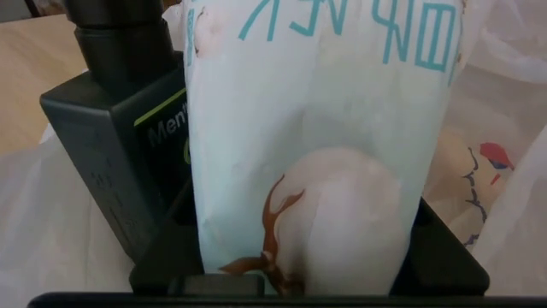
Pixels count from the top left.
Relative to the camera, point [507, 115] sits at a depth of 0.244 m.
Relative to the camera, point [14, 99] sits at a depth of 0.259 m.
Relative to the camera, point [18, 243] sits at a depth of 0.149 m.
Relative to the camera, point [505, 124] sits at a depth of 0.234 m.
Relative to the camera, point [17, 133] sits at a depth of 0.220 m.
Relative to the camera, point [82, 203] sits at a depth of 0.168 m.
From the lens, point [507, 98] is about 0.263 m away.
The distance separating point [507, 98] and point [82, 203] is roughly 0.362 m.
